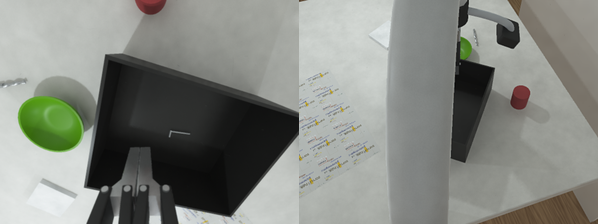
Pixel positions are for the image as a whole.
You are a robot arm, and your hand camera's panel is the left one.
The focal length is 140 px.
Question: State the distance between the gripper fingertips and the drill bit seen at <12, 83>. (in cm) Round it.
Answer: 22 cm

